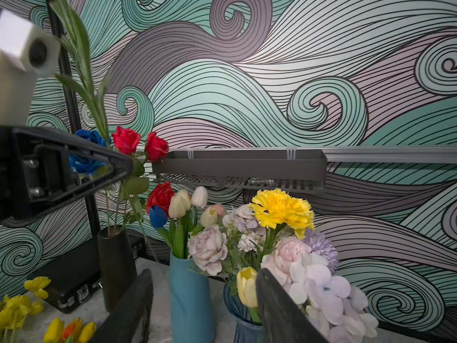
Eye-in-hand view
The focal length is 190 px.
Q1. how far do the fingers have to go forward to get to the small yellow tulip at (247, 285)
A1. 7.6 centimetres

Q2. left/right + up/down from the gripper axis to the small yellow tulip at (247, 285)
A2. 5.0 centimetres right, then 11.5 centimetres down

